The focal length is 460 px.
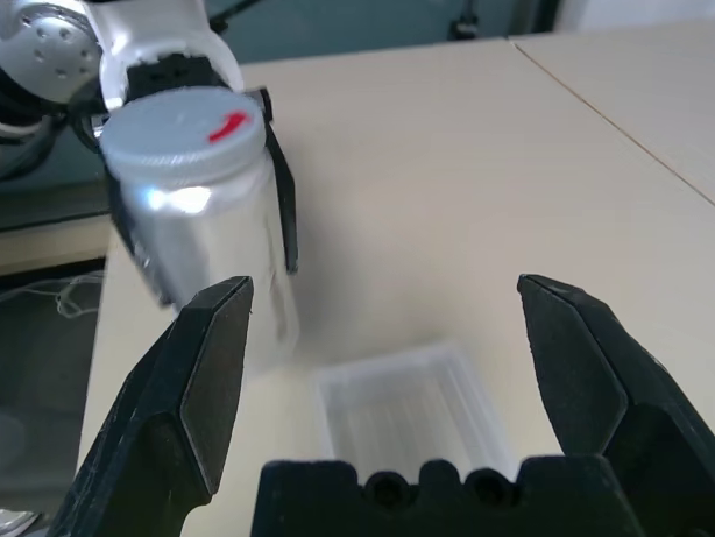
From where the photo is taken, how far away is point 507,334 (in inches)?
13.79

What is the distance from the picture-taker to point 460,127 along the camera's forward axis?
22.50 inches

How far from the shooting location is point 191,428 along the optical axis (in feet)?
0.264

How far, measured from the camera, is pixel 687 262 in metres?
0.402

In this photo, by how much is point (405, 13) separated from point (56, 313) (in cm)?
122.6

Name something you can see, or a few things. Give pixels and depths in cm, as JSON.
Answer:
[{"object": "box", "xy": [411, 398], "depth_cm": 31.4}]

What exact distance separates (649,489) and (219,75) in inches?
8.70

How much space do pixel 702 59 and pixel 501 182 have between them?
1.605 ft

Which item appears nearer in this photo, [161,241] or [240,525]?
[161,241]

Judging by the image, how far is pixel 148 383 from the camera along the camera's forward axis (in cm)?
8.2

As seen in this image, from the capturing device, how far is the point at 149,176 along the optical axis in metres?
0.140

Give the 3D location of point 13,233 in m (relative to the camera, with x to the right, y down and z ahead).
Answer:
(-0.895, -0.091, 1.192)

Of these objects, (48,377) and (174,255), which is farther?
(48,377)

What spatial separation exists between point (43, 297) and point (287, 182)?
1.281 meters

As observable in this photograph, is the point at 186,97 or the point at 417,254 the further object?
the point at 417,254

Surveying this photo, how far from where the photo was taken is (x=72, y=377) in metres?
1.042

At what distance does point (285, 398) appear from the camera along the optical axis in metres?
0.315

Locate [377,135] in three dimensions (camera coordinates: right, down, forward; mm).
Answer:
(24, -160, 560)
